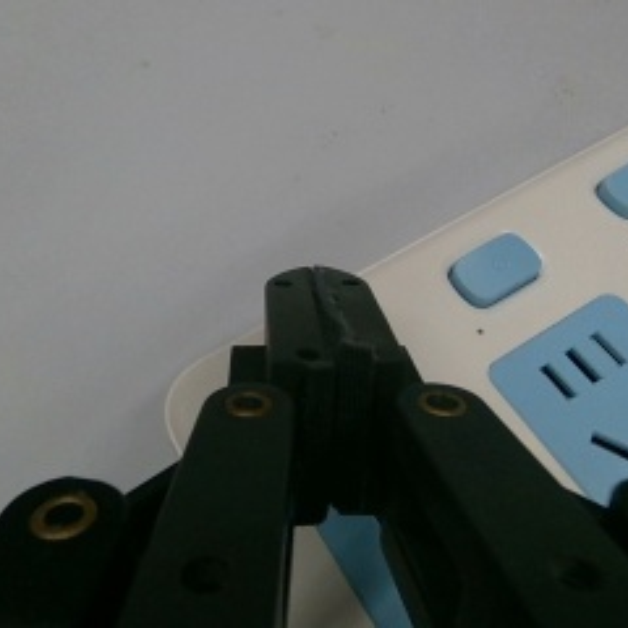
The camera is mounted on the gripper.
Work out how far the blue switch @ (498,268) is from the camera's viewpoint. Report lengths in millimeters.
117 millimeters
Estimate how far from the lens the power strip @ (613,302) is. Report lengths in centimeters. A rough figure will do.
11 centimeters
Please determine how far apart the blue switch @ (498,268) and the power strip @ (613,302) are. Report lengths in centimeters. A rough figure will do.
2 centimeters
